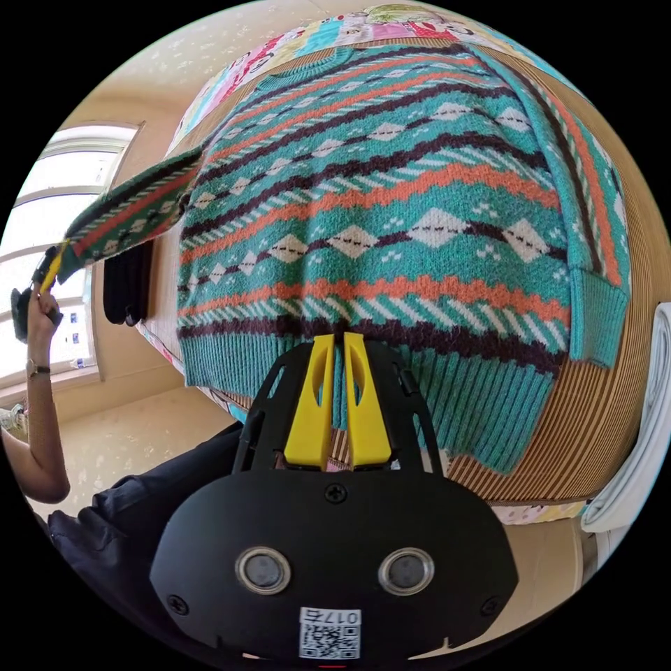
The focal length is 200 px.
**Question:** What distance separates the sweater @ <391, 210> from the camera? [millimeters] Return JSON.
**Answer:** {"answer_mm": 109}

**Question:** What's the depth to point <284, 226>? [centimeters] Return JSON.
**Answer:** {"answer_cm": 14}

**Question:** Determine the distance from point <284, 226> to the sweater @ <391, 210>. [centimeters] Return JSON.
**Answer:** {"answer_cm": 8}

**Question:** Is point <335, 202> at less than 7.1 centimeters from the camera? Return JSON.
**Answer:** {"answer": false}

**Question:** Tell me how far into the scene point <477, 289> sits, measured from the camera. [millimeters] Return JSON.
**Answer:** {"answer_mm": 93}

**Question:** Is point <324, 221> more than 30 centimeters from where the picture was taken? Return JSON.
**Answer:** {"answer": false}

